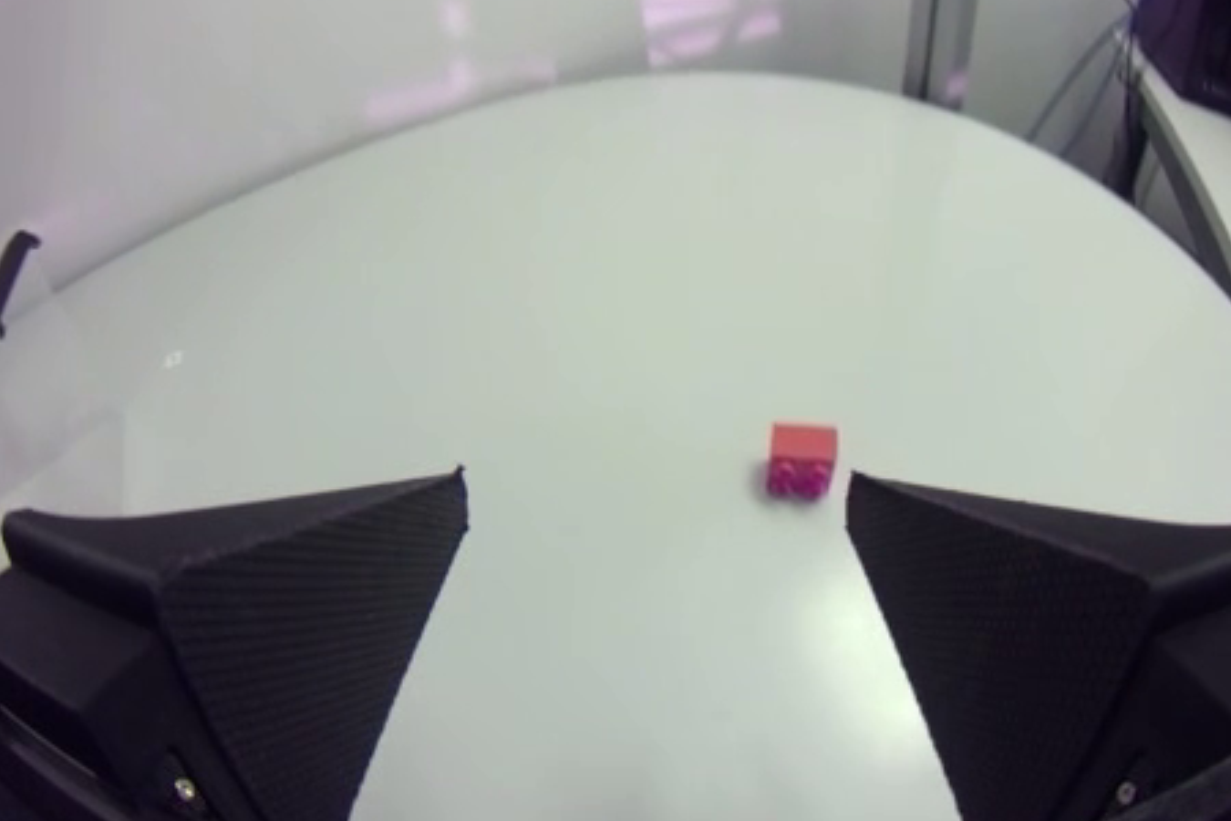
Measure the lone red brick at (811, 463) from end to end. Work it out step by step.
Physical size ≈ 3.2 cm
Endpoints: (768, 460), (836, 466)
Size in pixels = √((836 - 768)² + (466 - 460)²) = 68 px
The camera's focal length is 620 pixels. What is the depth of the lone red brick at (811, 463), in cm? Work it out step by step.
Distance = focal length × physical size / size in pixels = 620 × 3.2 / 68 = 29.2 cm
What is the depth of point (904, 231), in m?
0.432
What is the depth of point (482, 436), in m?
0.335
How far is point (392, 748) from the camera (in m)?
0.211
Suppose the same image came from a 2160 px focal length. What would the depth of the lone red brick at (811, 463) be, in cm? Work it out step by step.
Distance = focal length × physical size / size in pixels = 2160 × 3.2 / 68 = 101.6 cm
